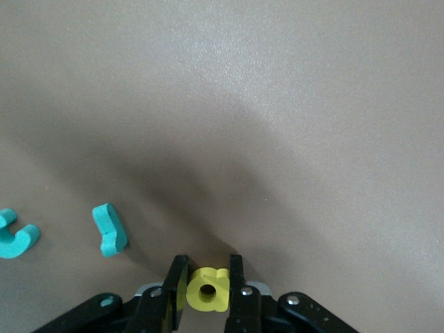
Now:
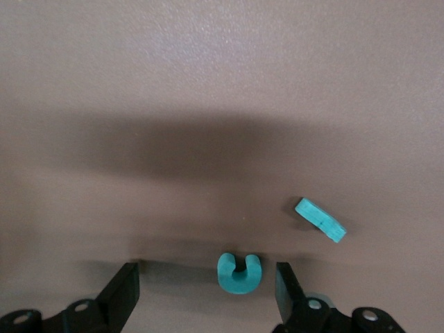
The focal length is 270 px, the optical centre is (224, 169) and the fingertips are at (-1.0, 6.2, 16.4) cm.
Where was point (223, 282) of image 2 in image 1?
out of view
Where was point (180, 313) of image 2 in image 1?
out of view
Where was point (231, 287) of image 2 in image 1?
out of view
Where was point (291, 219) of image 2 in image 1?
[85, 212]
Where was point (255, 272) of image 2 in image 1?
[21, 242]
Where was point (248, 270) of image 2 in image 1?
[16, 237]
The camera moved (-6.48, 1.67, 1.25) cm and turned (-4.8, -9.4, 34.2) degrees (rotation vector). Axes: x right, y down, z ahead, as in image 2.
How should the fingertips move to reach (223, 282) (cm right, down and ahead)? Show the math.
Match in image 1: out of view, so can't triangulate
Depth ≈ 14.7 cm
Right of the camera = (x - centre x) · depth / focal length = (223 - 224) · 14.7 / 270 = -0.1 cm
Down from the camera = (y - centre y) · depth / focal length = (282 - 169) · 14.7 / 270 = 6.2 cm
Offset = (right, down, depth) - fingertips = (-0.1, 6.2, 14.7) - (-1.0, 6.2, 16.4) = (0.9, 0.0, -1.7) cm
Is that point where the fingertips would close? yes
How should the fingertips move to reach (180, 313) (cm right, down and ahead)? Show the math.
Match in image 1: out of view, so can't triangulate
Depth ≈ 16.0 cm
Right of the camera = (x - centre x) · depth / focal length = (180 - 224) · 16.0 / 270 = -2.6 cm
Down from the camera = (y - centre y) · depth / focal length = (313 - 169) · 16.0 / 270 = 8.5 cm
Offset = (right, down, depth) - fingertips = (-2.6, 8.5, 16.0) - (-1.0, 6.2, 16.4) = (-1.6, 2.3, -0.4) cm
Is that point where the fingertips would close? no
